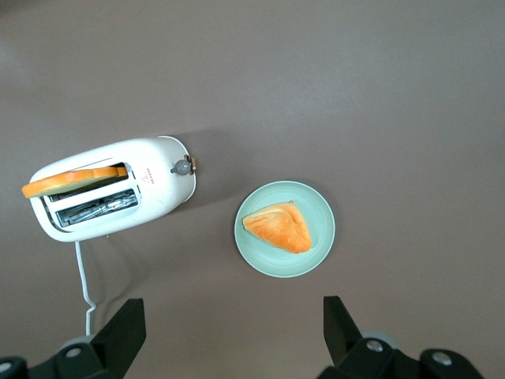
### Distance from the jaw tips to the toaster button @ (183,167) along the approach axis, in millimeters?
317 millimeters along the approach axis.

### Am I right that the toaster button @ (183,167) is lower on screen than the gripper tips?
No.

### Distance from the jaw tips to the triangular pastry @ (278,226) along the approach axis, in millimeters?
422 millimeters along the approach axis.

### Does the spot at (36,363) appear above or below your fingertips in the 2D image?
The spot at (36,363) appears below the fingertips in the 2D image.

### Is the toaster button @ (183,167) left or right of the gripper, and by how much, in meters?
Looks like 0.102 meters to the left.

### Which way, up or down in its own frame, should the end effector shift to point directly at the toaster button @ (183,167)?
In the tool frame, pointing straight at the toaster button @ (183,167) requires the gripper to move up.

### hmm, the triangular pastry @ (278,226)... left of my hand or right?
That's right.

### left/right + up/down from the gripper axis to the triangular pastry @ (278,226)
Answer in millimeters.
Move 50 millimeters to the right and 70 millimeters down.

